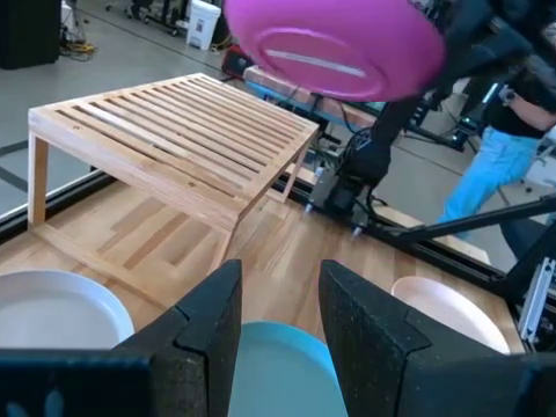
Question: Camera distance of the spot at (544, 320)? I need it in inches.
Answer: 29.7 inches

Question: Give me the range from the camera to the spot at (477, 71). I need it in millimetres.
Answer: 326 millimetres

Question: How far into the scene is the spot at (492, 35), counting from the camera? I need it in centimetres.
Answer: 31.1 centimetres

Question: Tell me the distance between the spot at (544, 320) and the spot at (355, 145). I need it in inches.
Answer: 19.8 inches

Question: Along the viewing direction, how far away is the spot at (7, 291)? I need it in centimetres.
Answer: 37.1 centimetres

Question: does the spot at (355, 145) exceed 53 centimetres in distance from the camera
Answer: yep

